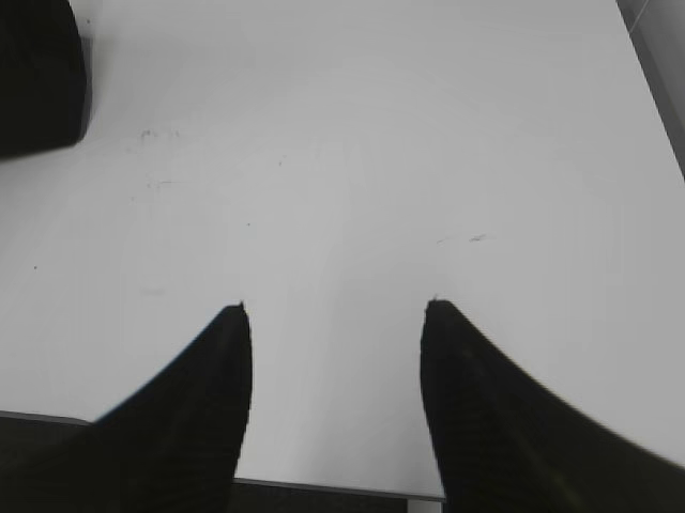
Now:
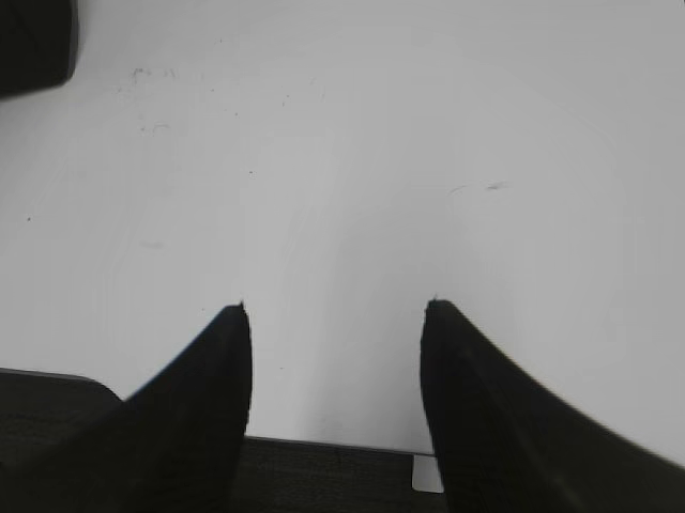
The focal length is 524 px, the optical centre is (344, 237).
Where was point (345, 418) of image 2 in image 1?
[339, 461]
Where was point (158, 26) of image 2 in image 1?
[167, 93]
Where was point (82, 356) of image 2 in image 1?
[81, 400]
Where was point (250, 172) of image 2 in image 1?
[250, 224]
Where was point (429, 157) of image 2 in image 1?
[418, 211]
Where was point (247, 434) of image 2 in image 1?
[242, 478]
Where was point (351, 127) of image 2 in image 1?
[345, 184]
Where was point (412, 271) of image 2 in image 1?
[404, 317]
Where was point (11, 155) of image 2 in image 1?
[21, 208]
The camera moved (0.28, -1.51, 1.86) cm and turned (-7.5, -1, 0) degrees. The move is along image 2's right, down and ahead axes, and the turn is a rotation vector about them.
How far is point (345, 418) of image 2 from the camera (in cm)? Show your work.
In image 1: (339, 461)
Lens distortion: small
Without the rotation = (339, 461) rotated by (7.5, 1, 0) degrees = (348, 384)
Disparity in y = 384 - 418 = -34 px
Pixels from centre = 384 - 237 = 147 px
Depth = (focal length * move down - pixels from centre * move ahead) / disparity = (524 * (-1.51) - 147 * 1.86) / (-34) = (-791.24 - 273.42) / (-34) = -1064.66 / (-34) = 31.3 cm
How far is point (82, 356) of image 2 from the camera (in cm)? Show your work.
In image 1: (81, 400)
Lens distortion: small
Without the rotation = (81, 400) rotated by (7.5, 1, 0) degrees = (100, 326)
Disparity in y = 326 - 356 = -30 px
Pixels from centre = 326 - 237 = 89 px
Depth = (focal length * move down - pixels from centre * move ahead) / disparity = (524 * (-1.51) - 89 * 1.86) / (-30) = (-791.24 - 165.54) / (-30) = -956.78 / (-30) = 31.9 cm
